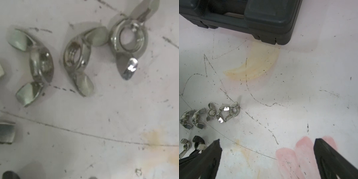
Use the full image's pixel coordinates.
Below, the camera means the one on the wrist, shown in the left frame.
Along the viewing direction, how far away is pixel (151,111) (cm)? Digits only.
12.7
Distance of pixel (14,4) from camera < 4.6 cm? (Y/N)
N.
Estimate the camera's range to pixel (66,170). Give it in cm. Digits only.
11.8
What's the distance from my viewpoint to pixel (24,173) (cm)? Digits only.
11.4
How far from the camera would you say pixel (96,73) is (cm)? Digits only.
11.9
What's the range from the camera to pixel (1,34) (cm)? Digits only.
10.9
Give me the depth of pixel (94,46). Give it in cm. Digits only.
11.7
